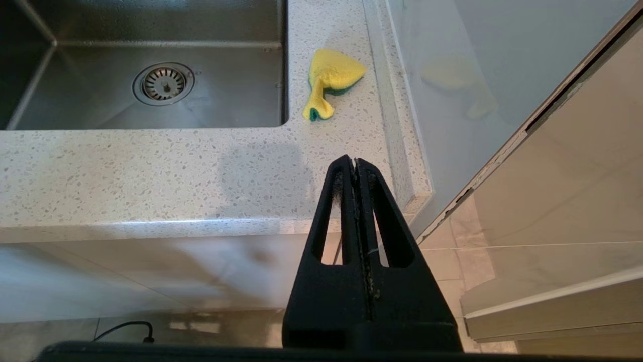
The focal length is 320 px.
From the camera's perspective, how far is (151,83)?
2.076 feet

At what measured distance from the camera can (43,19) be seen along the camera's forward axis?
2.013 ft

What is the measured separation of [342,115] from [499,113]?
7.53 inches

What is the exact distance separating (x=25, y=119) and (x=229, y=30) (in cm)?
40.4

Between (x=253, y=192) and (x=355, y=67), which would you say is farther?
(x=355, y=67)

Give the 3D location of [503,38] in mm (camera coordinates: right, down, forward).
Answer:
(96, -76, 171)

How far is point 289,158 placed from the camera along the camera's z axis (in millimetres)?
319

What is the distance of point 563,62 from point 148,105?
64.7cm

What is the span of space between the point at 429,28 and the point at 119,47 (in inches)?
26.27

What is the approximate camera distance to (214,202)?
0.292 metres

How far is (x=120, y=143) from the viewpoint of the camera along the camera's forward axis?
314 mm

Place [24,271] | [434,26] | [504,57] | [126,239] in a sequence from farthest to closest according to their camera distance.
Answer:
[24,271]
[126,239]
[434,26]
[504,57]

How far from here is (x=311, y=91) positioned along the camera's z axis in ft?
1.191

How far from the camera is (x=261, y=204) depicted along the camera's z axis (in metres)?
0.293

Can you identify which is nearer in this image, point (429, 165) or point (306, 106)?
point (429, 165)

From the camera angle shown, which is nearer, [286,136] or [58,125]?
[286,136]

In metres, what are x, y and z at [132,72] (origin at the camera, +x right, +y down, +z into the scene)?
(-0.381, -0.220, 0.642)

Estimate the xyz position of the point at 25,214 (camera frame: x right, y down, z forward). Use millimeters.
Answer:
(-255, 27, 276)

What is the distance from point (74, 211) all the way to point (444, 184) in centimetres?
31.3

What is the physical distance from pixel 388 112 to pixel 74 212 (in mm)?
304

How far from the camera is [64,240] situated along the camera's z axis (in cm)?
29.2

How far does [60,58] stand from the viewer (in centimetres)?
64.2

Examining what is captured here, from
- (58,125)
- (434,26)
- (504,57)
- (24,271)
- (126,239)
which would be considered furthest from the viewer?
(58,125)
